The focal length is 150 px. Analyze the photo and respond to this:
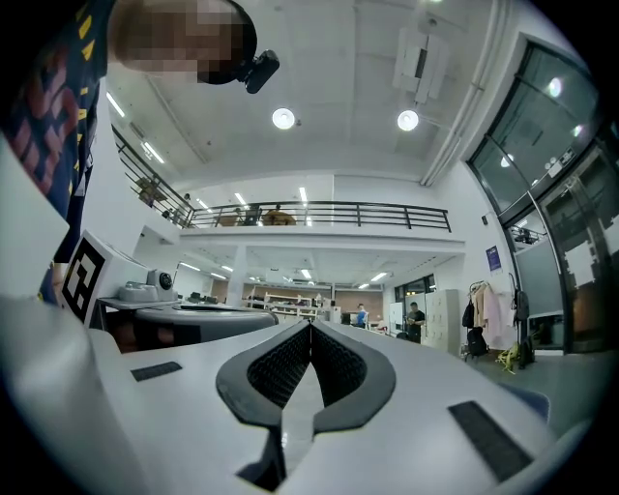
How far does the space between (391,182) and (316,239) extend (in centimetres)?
307.8

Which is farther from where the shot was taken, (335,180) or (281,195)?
(281,195)

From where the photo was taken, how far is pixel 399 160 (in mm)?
3871

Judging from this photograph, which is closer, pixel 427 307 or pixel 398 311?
pixel 427 307

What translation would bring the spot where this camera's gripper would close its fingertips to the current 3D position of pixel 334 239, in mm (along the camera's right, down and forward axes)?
(507, -308, 2935)

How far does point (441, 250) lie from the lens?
2709 mm

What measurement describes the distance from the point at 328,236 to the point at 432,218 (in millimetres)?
2993

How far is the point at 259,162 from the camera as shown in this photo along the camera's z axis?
13.876 feet

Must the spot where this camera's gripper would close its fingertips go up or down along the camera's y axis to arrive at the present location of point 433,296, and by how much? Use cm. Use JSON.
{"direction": "down", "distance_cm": 116.1}

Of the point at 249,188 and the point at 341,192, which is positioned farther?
the point at 249,188

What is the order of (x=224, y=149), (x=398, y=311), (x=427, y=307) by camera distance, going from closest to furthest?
(x=427, y=307) < (x=224, y=149) < (x=398, y=311)

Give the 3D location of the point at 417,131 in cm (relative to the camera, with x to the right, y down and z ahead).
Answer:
(310.7, -350.6, 296.7)

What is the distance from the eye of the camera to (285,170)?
4113mm

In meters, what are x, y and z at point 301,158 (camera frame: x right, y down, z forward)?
(-0.281, -2.909, 4.106)

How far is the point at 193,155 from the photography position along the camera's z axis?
4.143 meters

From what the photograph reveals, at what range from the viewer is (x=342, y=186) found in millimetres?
3973

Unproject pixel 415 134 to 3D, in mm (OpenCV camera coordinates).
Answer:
(3110, -3459, 3098)

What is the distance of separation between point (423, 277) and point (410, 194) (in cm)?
317.0

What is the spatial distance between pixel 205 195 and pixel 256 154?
3732mm

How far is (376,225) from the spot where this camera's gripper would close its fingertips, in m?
3.671

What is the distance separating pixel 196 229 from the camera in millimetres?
3509

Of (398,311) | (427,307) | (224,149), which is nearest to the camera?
(427,307)

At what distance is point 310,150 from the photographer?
4105 mm

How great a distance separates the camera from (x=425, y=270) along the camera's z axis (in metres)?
4.235

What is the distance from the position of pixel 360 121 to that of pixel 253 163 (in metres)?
3.522

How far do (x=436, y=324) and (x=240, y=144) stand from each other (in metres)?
7.959

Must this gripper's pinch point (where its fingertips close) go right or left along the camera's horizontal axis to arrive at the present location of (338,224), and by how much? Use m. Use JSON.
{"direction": "right", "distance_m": 0.688}
